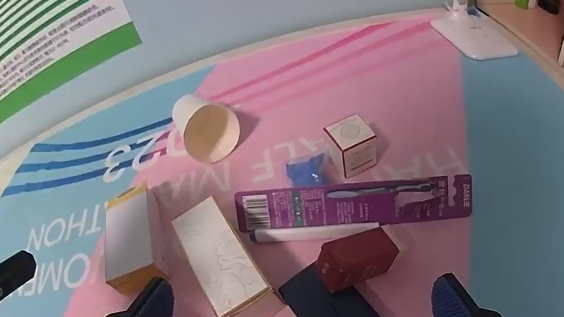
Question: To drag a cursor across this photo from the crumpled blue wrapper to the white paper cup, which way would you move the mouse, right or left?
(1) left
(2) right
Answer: (1)

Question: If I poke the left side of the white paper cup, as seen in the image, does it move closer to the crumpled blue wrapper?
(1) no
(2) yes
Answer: (2)

